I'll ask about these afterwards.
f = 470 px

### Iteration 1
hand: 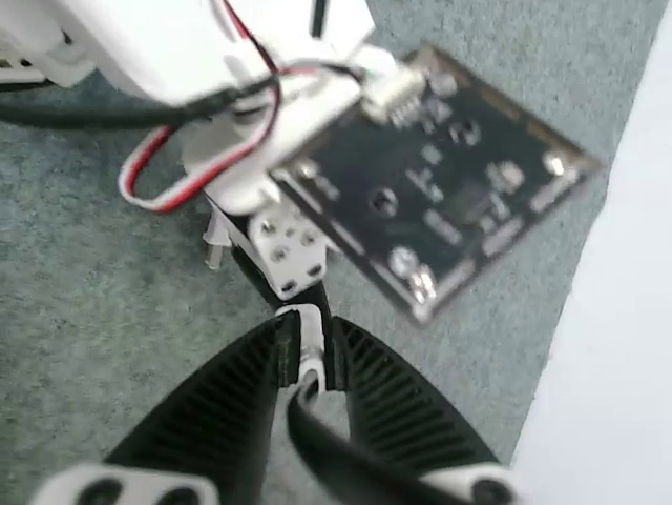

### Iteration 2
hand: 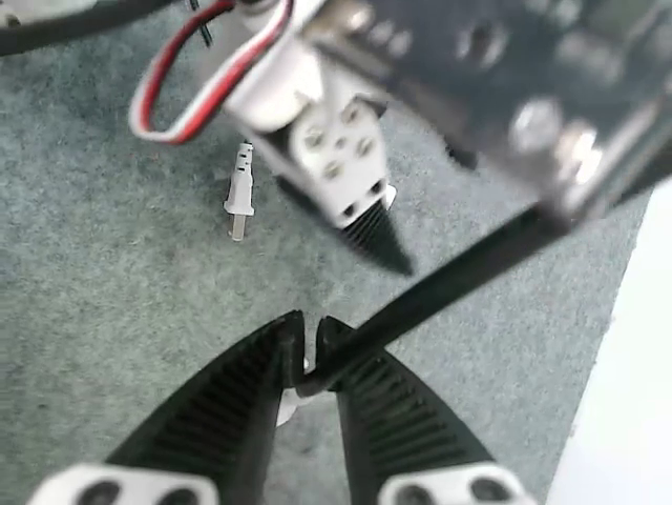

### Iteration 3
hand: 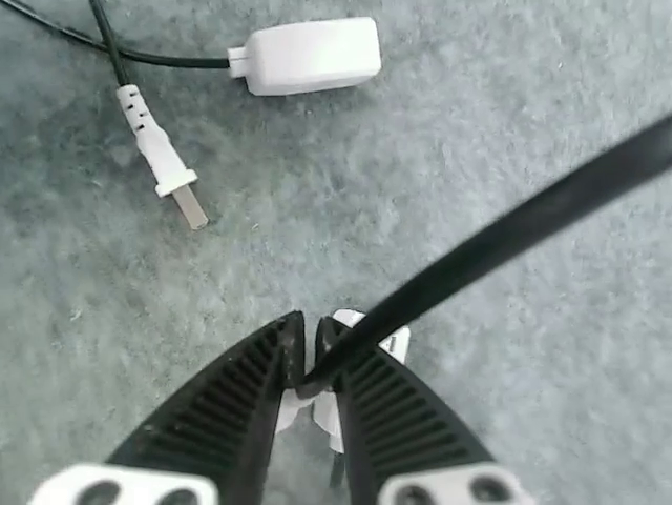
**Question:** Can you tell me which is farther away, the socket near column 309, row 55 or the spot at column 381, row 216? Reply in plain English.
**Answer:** The spot at column 381, row 216 is further away.

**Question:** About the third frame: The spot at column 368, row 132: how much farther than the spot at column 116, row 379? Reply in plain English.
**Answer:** My estimate is 3.6 cm.

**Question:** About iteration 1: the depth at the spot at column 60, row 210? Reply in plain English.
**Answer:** About 25.5 cm from the camera.

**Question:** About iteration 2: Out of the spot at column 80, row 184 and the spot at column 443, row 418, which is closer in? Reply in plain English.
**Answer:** Looks like the spot at column 443, row 418.

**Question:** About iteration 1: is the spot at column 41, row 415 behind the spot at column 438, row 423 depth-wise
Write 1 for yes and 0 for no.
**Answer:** 1

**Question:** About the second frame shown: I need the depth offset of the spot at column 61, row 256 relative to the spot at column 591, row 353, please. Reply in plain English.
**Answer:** My estimate is -22.0 cm.

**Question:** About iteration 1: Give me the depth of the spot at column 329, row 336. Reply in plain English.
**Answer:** It's 13.3 cm away.

